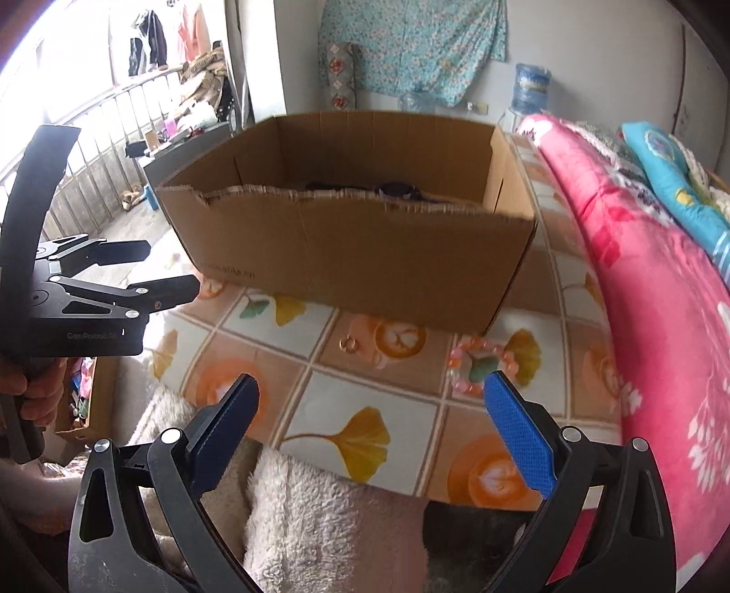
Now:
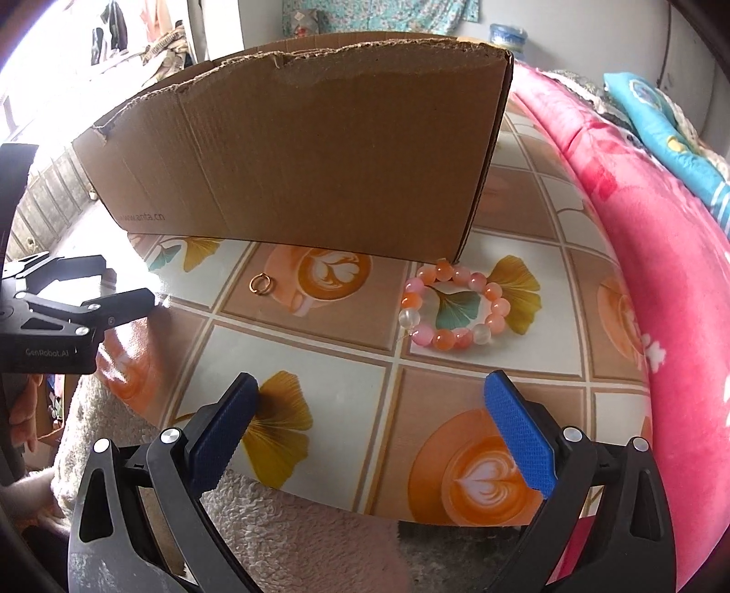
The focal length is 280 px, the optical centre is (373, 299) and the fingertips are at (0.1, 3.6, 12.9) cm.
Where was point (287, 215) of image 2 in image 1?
[367, 294]
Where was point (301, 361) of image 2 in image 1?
[381, 400]
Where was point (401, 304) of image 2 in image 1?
[447, 364]
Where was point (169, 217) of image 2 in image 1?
[259, 277]
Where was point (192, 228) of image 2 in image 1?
[279, 289]
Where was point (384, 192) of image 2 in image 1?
[443, 292]
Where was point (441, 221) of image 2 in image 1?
[477, 311]
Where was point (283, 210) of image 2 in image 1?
[367, 293]
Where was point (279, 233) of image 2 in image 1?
[358, 304]
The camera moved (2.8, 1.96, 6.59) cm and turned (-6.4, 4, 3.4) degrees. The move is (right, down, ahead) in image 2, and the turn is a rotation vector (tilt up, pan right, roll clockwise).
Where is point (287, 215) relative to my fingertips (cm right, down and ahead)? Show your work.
Same point in image 1: (367, 294)
Lens distortion: too large to triangulate
Depth by eye ~ 13.6 cm
Right of the camera ~ -4.4 cm
Down from the camera ~ -4.4 cm
Offset = (right, down, depth) - fingertips = (-4.4, -4.4, 13.6) - (0.1, 3.6, 12.9) = (-4.5, -8.0, 0.7) cm
Would closing now pinch that exact spot? no
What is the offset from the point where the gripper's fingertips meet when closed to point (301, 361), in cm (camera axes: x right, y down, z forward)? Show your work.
Same point in image 1: (381, 400)
Lens distortion: small
Corrected for the turn = (381, 400) rotated by (6.4, -4, -3.4) degrees = (366, 366)
Shift in x = 366 - 301 = 65 px
Pixels from centre = 366 - 373 = -7 px
Depth = (focal length * move right - pixels from centre * move ahead) / shift = (280 * 2.8 - (-7) * 6.59) / 65 = (784 - (-46.13)) / 65 = 830.13 / 65 = 12.8 cm
Right of the camera ~ -3.4 cm
Down from the camera ~ 3.0 cm
Offset = (right, down, depth) - fingertips = (-3.4, 3.0, 12.8) - (0.1, 3.6, 12.9) = (-3.5, -0.6, -0.1) cm
Would closing now pinch that exact spot? maybe
